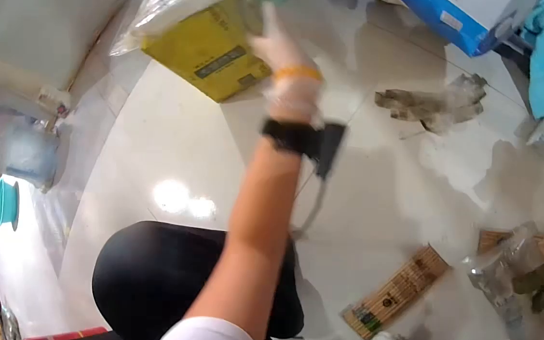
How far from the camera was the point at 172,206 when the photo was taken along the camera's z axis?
853 mm

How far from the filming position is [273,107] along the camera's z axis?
1.133 ft

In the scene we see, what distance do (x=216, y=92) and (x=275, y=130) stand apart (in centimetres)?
49.1

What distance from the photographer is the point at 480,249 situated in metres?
0.466

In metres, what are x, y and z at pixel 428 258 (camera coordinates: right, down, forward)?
(0.308, 0.182, 0.517)

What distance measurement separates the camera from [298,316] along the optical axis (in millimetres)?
610

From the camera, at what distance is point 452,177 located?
529 millimetres

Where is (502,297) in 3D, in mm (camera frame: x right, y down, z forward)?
(420, 252, 395)

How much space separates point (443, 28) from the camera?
0.389 metres

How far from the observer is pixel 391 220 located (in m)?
0.589

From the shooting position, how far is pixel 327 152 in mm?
358

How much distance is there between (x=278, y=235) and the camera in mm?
336

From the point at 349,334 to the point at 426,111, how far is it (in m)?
0.519

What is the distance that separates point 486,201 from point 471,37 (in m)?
0.335

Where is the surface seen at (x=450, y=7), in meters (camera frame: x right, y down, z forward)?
(0.258, -0.254, 0.341)
